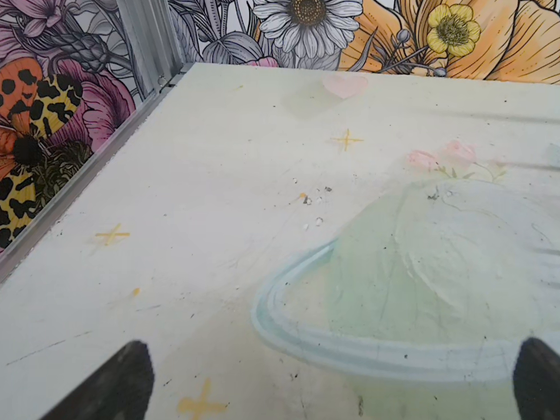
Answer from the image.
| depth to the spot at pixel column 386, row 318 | 9 in |
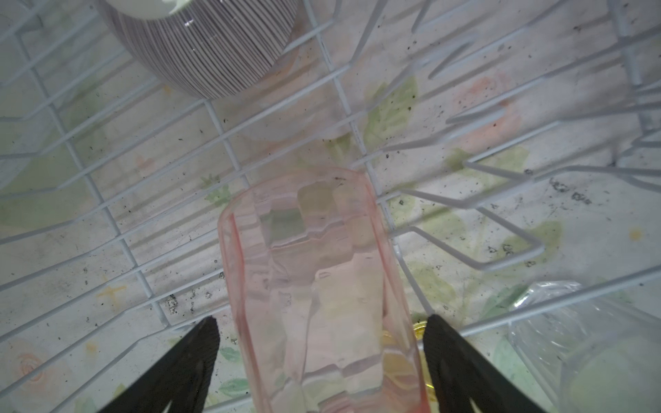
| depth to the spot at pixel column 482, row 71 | 6 in |
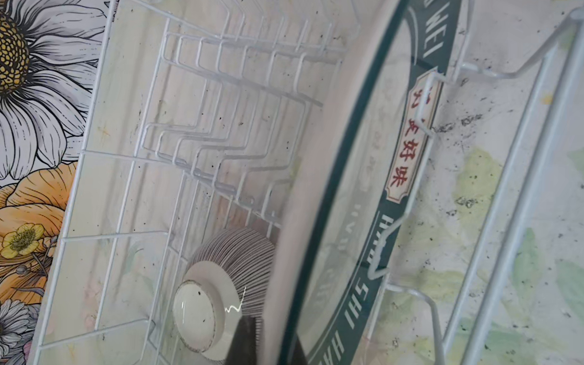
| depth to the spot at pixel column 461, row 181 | 10 in |
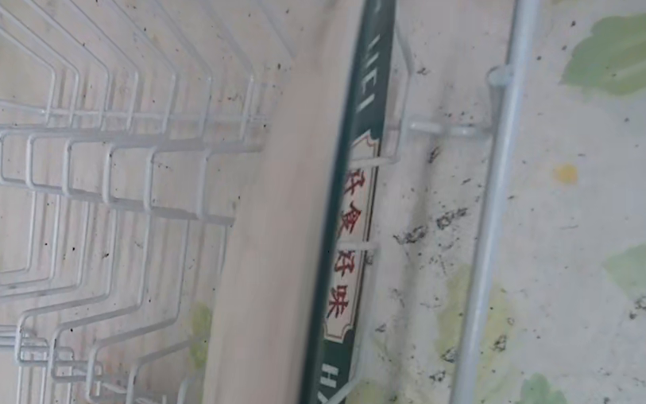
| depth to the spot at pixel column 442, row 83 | 10 in |
